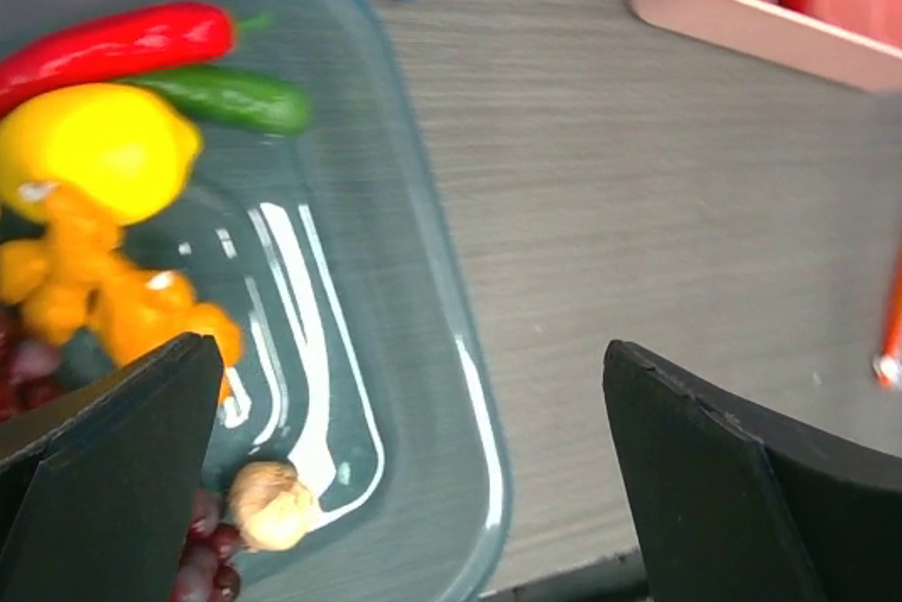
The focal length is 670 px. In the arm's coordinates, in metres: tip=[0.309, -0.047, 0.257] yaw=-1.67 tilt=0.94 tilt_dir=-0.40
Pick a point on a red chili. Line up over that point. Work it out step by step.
Red chili: pixel (169, 34)
Going straight down, the gripper lands at: (249, 299)
Gap right in the picture ≈ -0.046 m
Gap up in the picture ≈ 0.124 m
Picture right, in the arm's axes = (cos(yaw), sin(yaw)) = (cos(-1.67), sin(-1.67)) = (-0.099, -0.995)
Picture up, in the arm's axes = (-sin(yaw), cos(yaw)) = (0.995, -0.099)
Move = gap right × picture right + gap up × picture up = -0.046 × (-0.099, -0.995) + 0.124 × (0.995, -0.099) = (0.128, 0.033) m
New position = tip + move = (0.309, -0.047) + (0.128, 0.033) = (0.437, -0.014) m
Length of the move = √(0.128² + 0.033²) = 0.132 m
Lined up before moving (within 0.02 m)? 0.132 ≥ 0.02, so no
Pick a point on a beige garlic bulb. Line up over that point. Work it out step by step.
Beige garlic bulb: pixel (274, 508)
Going straight down, the gripper lands at: (249, 299)
Gap right in the picture ≈ 0.006 m
Gap up in the picture ≈ -0.105 m
Picture right, in the arm's axes = (cos(yaw), sin(yaw)) = (cos(-1.67), sin(-1.67)) = (-0.099, -0.995)
Picture up, in the arm's axes = (-sin(yaw), cos(yaw)) = (0.995, -0.099)
Move = gap right × picture right + gap up × picture up = 0.006 × (-0.099, -0.995) + (-0.105) × (0.995, -0.099) = (-0.105, 0.004) m
New position = tip + move = (0.309, -0.047) + (-0.105, 0.004) = (0.204, -0.043) m
Length of the move = √((-0.105)² + 0.004²) = 0.105 m
Lined up before moving (within 0.02 m)? 0.105 ≥ 0.02, so no
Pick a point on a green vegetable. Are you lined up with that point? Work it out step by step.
Green vegetable: pixel (247, 100)
Going straight down, the gripper lands at: (249, 299)
Gap right in the picture ≈ -0.007 m
Gap up in the picture ≈ 0.104 m
Picture right, in the arm's axes = (cos(yaw), sin(yaw)) = (cos(-1.67), sin(-1.67)) = (-0.099, -0.995)
Picture up, in the arm's axes = (-sin(yaw), cos(yaw)) = (0.995, -0.099)
Move = gap right × picture right + gap up × picture up = -0.007 × (-0.099, -0.995) + 0.104 × (0.995, -0.099) = (0.104, -0.003) m
New position = tip + move = (0.309, -0.047) + (0.104, -0.003) = (0.413, -0.050) m
Length of the move = √(0.104² + (-0.003)²) = 0.104 m
Lined up (within 0.02 m)? 0.104 ≥ 0.02, so no
